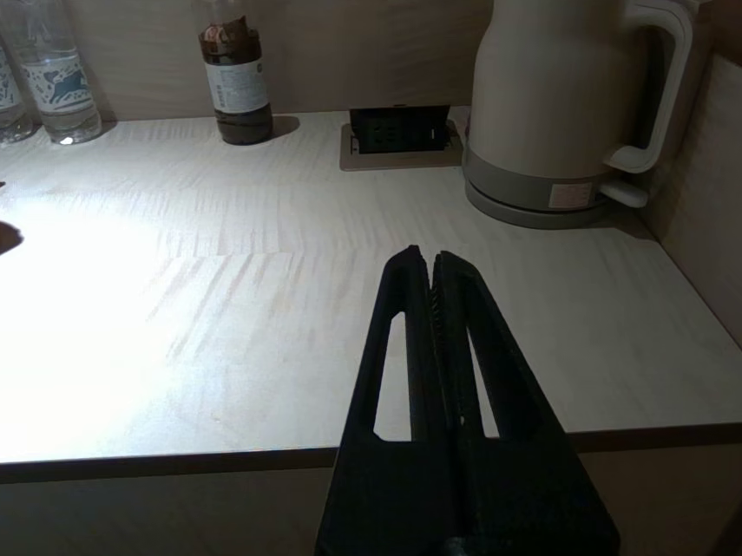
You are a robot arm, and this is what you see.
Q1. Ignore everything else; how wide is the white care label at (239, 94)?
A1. 5.9 centimeters

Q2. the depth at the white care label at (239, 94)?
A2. 61.7 centimeters

